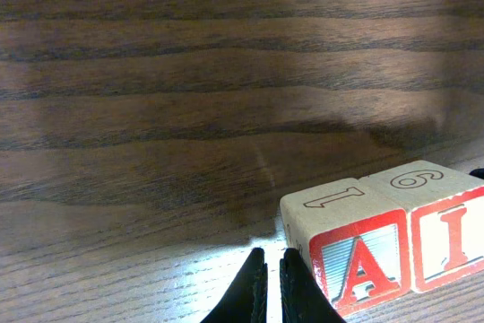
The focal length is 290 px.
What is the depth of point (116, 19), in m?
0.079
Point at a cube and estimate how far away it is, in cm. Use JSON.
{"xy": [444, 196], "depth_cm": 8.3}
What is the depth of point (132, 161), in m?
0.088
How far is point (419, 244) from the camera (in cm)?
8.4
